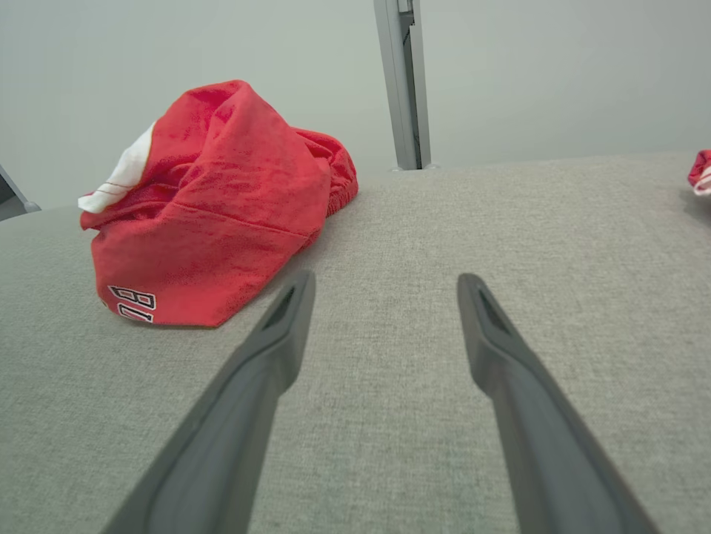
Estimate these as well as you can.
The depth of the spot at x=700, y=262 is 0.19 m.
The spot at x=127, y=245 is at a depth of 0.21 m.
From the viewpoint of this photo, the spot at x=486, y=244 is 0.24 m away.
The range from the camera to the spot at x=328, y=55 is 0.59 m.
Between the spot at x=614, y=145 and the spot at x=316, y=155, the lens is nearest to the spot at x=316, y=155.
